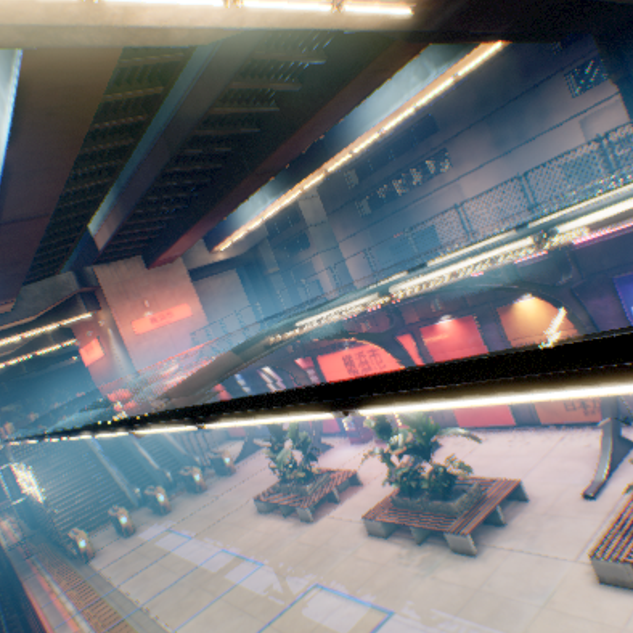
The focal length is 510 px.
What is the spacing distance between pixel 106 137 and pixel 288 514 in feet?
51.0

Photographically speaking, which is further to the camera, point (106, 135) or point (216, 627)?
point (106, 135)

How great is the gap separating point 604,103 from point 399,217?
1840 centimetres

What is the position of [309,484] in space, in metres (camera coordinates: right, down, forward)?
(-0.28, 6.24, 19.01)

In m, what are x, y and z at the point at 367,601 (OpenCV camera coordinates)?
(1.21, 6.83, 12.25)

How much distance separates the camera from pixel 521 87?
115ft

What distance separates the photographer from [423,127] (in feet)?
140

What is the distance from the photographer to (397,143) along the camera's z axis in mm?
45161

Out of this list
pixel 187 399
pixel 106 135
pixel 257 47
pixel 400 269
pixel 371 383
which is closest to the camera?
pixel 371 383

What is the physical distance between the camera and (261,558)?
16.7m

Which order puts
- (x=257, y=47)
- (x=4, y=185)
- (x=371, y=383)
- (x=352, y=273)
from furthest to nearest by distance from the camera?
(x=352, y=273) → (x=257, y=47) → (x=4, y=185) → (x=371, y=383)

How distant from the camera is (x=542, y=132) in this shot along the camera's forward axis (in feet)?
115

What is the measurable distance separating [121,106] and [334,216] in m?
36.3

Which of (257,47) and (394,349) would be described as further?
(394,349)

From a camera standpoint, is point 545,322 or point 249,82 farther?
point 249,82

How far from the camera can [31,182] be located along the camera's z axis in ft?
52.1

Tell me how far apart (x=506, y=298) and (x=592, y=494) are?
688 centimetres

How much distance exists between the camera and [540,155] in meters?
35.5

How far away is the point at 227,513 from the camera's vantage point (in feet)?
73.1

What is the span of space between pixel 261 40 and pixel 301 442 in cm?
1386

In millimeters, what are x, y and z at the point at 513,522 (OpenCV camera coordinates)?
(5007, 5264, 13109)

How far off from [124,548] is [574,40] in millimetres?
38423

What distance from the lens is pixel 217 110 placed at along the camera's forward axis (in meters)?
19.9
